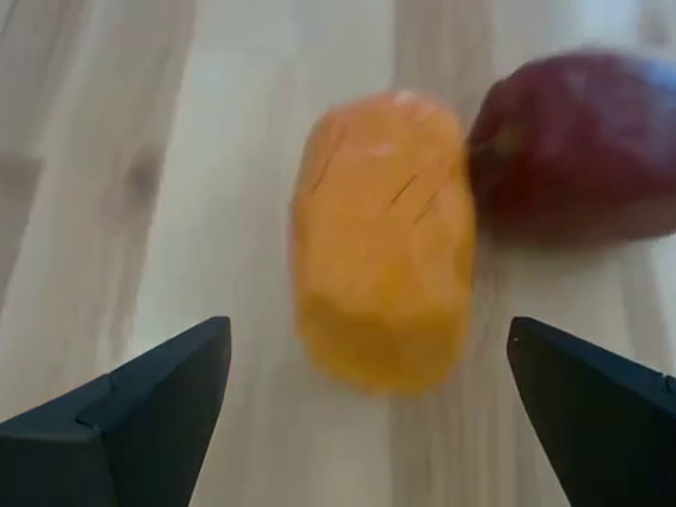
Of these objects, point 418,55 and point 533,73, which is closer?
point 533,73

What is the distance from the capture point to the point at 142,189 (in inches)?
6.68

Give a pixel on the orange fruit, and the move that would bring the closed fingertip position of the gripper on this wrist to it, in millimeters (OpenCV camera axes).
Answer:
(383, 240), offset (2, -24, 9)

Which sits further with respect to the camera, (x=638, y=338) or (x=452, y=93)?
(x=452, y=93)

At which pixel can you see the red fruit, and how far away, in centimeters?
(602,141), 12.7 centimeters

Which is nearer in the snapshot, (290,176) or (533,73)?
(533,73)

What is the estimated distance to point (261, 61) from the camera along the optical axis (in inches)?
7.60

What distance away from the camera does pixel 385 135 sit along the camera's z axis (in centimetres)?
12.9

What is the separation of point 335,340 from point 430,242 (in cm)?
3.5

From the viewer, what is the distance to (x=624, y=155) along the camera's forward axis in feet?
0.42

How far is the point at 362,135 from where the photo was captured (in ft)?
0.43

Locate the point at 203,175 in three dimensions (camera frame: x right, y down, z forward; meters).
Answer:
(-0.051, -0.030, 0.174)

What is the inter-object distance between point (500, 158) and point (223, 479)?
13.2cm

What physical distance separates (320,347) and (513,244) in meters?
0.09

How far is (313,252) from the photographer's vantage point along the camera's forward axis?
0.388 feet

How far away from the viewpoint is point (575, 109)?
5.15 inches

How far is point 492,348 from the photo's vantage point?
16.1cm

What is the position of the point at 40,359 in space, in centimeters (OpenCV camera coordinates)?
(-9.7, 3.5, 14.7)

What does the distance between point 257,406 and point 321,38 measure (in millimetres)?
154
